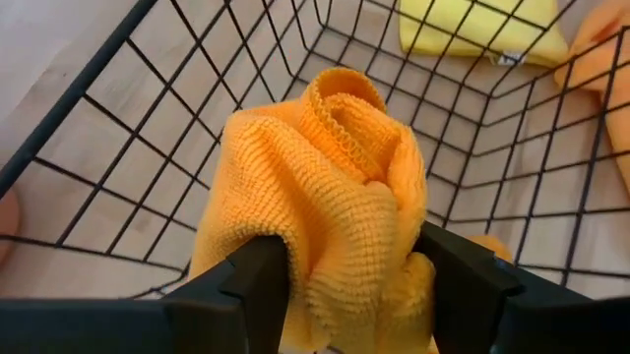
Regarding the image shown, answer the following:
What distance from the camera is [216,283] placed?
2.49 inches

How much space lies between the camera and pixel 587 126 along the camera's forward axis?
0.880 feet

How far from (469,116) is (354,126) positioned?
209mm

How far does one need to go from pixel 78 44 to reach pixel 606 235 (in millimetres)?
461

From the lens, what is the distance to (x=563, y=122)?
10.56 inches

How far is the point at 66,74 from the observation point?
266 mm

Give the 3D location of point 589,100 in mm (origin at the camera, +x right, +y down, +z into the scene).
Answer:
(235, -69, 273)

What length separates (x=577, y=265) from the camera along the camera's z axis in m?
0.24

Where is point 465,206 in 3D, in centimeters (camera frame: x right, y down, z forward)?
(11.4, 2.0, 24.5)

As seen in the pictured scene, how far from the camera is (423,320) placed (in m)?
0.08

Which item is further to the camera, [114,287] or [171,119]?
[171,119]

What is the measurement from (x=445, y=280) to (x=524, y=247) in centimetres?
20.6

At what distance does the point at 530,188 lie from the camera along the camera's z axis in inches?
9.90

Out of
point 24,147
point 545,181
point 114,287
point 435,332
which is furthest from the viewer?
point 545,181

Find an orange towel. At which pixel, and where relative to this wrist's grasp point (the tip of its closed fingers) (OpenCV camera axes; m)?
(335, 197), offset (-0.006, -0.015, -0.028)

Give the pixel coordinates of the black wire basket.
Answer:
(117, 128)

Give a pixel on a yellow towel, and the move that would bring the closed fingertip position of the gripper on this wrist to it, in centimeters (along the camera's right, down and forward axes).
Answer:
(483,24), offset (13.2, -15.3, 16.1)

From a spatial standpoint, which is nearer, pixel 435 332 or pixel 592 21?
pixel 435 332

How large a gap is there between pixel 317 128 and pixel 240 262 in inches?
1.70

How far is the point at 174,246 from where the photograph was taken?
0.23 m
